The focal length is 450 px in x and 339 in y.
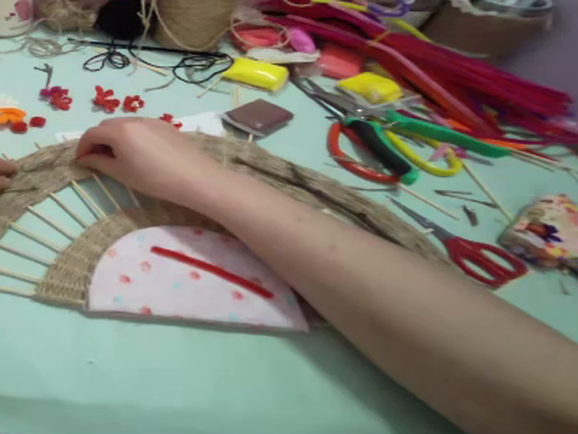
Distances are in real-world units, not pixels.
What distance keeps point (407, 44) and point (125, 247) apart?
45.9 centimetres

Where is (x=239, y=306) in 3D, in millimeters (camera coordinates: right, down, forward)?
(-33, 80, 362)

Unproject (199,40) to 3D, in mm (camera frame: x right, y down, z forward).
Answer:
(-84, -291, 571)

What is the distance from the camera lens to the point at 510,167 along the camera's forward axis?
0.602 meters

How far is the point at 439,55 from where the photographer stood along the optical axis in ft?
1.969

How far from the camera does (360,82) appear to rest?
60.0 cm

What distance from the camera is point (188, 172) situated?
1.094ft

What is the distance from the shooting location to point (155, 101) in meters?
0.481

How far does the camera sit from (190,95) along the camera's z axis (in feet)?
1.676

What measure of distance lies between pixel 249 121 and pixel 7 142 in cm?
24.7

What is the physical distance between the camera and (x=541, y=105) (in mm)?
612

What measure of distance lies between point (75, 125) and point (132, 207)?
138mm

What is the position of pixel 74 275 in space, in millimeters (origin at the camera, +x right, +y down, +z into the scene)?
(-141, 64, 328)

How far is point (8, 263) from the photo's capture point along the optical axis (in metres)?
0.318

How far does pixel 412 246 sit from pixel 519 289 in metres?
0.076

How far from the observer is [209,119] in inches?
18.98
